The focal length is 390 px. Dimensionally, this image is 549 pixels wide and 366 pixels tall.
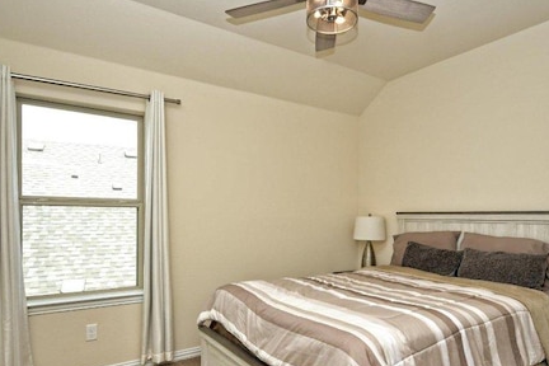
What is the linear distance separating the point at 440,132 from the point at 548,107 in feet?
3.17

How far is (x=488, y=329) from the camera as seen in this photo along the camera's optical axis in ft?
6.29

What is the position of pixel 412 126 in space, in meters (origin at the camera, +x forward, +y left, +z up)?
(4.04, -1.45, 0.58)

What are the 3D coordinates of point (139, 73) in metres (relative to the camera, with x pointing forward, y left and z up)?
(3.47, 1.11, 0.90)

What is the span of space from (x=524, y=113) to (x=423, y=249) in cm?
137

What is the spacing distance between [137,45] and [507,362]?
3344 mm

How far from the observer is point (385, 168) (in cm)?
434

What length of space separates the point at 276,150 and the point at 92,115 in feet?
5.54

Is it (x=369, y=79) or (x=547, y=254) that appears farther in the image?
(x=369, y=79)

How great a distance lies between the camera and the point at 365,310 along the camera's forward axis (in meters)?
1.97

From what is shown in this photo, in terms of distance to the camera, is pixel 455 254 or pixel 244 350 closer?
pixel 244 350

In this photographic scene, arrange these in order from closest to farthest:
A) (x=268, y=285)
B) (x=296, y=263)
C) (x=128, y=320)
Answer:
(x=268, y=285) → (x=128, y=320) → (x=296, y=263)

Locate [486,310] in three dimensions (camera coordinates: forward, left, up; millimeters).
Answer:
(1997, -1155, -695)

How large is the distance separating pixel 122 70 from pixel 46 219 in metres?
1.31

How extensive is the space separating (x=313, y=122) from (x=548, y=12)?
90.9 inches

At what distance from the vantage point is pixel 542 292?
2.41 meters

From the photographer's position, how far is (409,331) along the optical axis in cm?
168

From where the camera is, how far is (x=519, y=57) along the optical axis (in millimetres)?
3132

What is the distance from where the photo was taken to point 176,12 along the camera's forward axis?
309 centimetres

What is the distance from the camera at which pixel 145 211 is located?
331cm

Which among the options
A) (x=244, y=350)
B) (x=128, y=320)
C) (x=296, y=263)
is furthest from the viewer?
(x=296, y=263)

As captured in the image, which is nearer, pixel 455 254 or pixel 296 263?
pixel 455 254

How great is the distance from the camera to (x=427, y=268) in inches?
125
